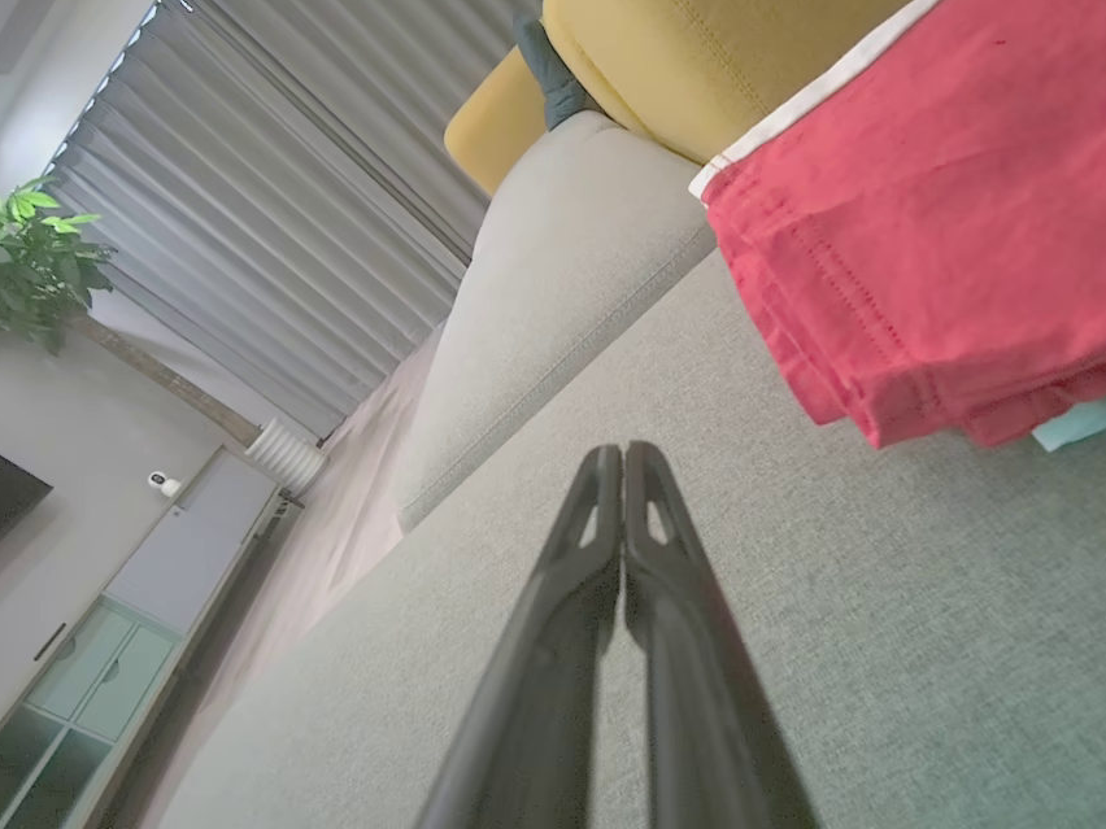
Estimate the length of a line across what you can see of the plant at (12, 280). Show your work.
True span ≈ 65.8 cm
Edge pixels: (11, 331), (16, 188)
Span in the image = √((16 − 11)² + (331 − 188)²) = 143 px
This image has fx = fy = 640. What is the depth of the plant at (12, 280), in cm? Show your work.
Distance from the camera = focal length × true span ÷ span in the image = 640 × 65.8 ÷ 143 = 294.5 cm
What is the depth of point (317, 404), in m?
4.13
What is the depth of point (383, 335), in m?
3.98
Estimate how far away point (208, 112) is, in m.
3.33
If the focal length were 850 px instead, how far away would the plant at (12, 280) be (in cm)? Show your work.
Distance from the camera = focal length × true span ÷ span in the image = 850 × 65.8 ÷ 143 = 391.1 cm
